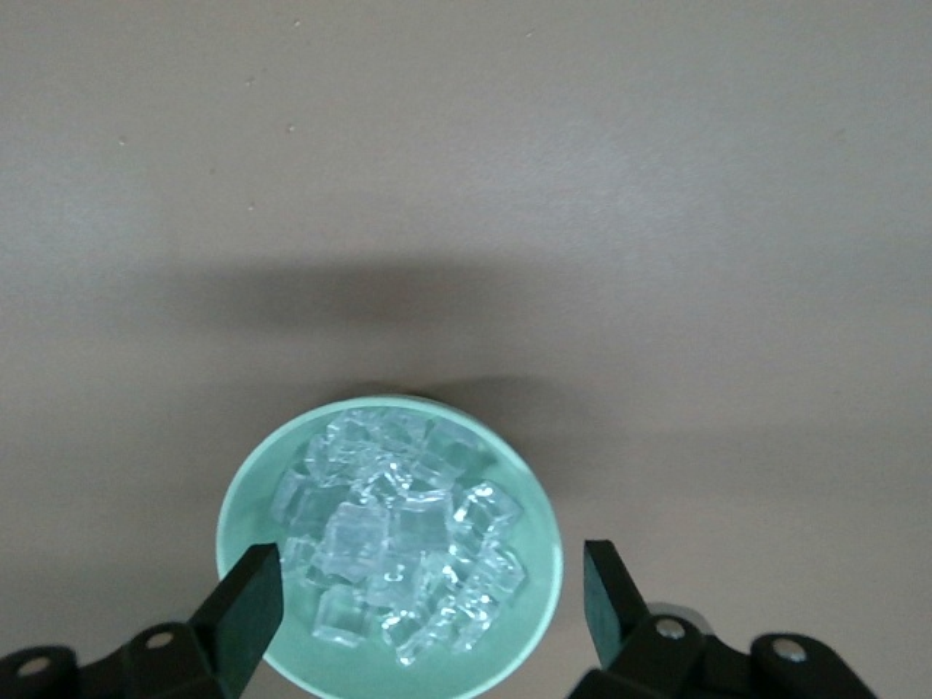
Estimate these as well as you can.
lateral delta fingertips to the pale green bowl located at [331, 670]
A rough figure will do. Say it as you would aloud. Left five centimetres
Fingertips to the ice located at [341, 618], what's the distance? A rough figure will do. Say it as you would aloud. Twelve centimetres
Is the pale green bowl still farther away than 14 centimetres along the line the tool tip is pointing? No
